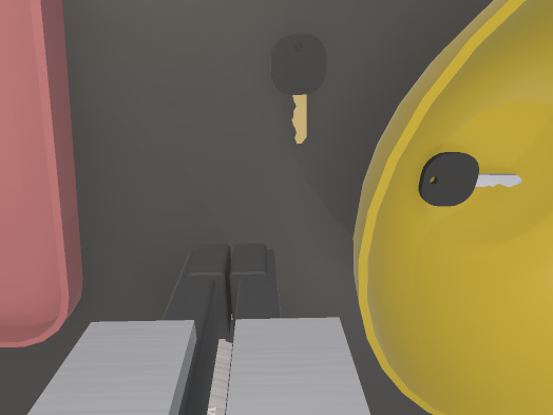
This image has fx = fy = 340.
**Question:** In terms of distance from the camera, does the bowl at (501, 255) exceed the point at (395, 19)? Answer yes or no.
**Answer:** yes

**Question:** What is the depth value of the key at (456, 178)?
**Answer:** 177 millimeters

**Question:** Let me know the depth of the point at (115, 15).
**Answer:** 148 millimeters

**Question:** How far is the point at (185, 3) to the bowl at (501, 255)?
**Answer:** 212 millimeters

**Question:** Which sits further from the lens, the point at (185, 3) or the point at (340, 279)?
**Answer:** the point at (340, 279)

**Question:** Could you estimate how far the point at (116, 142) is from the camera?
**Answer:** 168 millimeters

